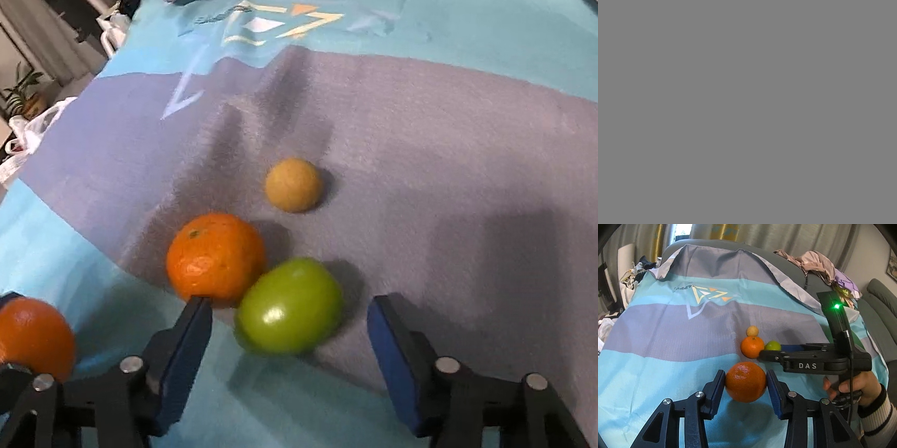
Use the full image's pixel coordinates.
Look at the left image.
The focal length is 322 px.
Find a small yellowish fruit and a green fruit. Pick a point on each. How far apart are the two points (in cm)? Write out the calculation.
Small yellowish fruit: pixel (294, 185), depth ≈ 14.3 cm
Green fruit: pixel (288, 305), depth ≈ 10.6 cm
Difference in the image plane ≈ 4.4 cm
Depth difference = 14.3 − 10.6 = 3.7 cm
Distance = √(difference in the image plane² + depth difference²) = √(4.4² + 3.7²) = 5.7 cm
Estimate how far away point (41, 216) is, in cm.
22.2
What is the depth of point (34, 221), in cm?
22.2
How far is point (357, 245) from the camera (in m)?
0.14
